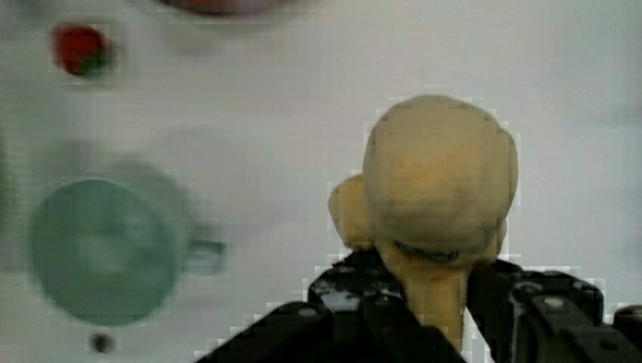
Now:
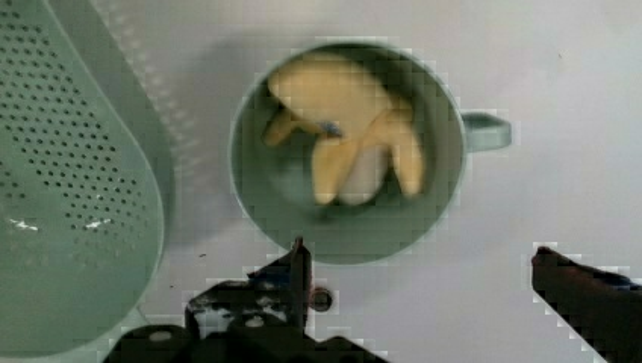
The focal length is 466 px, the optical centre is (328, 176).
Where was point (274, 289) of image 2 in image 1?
on the gripper
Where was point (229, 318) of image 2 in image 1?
on the gripper
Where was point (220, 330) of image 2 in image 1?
on the gripper
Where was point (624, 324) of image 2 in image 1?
on the gripper
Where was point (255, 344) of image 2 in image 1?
on the gripper
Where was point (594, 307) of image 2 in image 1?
on the gripper
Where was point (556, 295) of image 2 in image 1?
on the gripper
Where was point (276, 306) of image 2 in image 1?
on the gripper
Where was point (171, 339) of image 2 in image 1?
on the gripper
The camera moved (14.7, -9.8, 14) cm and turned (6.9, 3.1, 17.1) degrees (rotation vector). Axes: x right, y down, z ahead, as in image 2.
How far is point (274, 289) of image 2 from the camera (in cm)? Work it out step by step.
In image 1: it moves with the camera, so can't triangulate
Depth by eye ≈ 12.1 cm
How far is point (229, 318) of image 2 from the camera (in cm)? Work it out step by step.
In image 1: it moves with the camera, so can't triangulate
Depth by eye ≈ 10.7 cm
